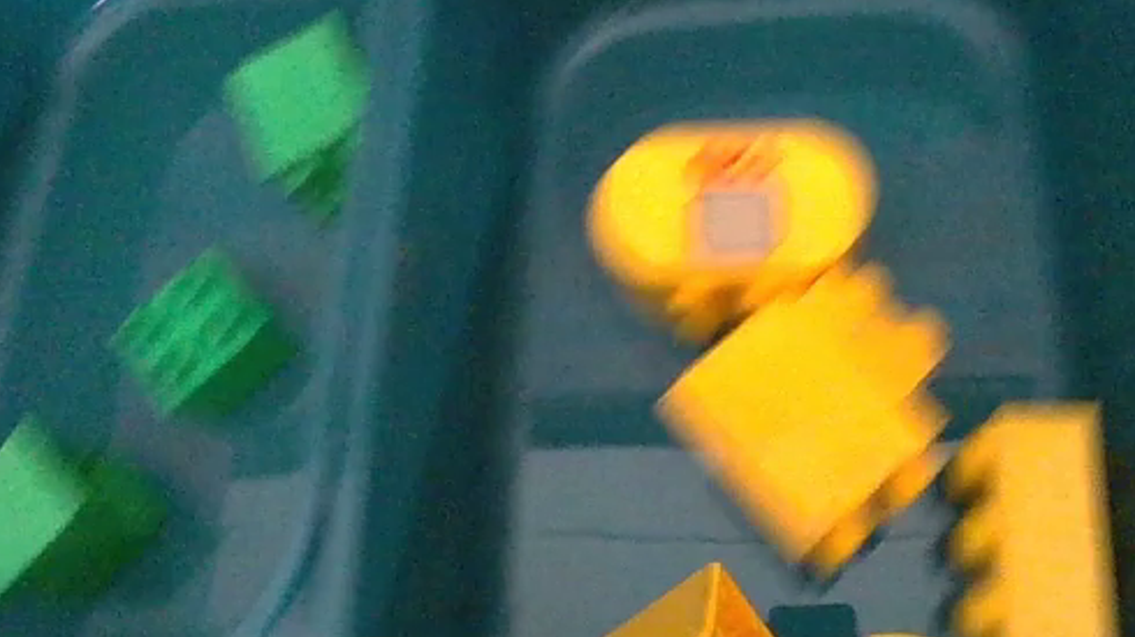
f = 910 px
Turn this photo 90° to the right: does the yellow lego at pixel x=1029, y=538 end up below or above the green lego at pixel x=204, y=341?
[A] below
[B] above
[A] below
If the green lego at pixel x=204, y=341 shifted slightly right in the frame, would the horizontal distance between the green lego at pixel x=204, y=341 and the yellow lego at pixel x=1029, y=538 shrink?
[A] no
[B] yes
[B] yes
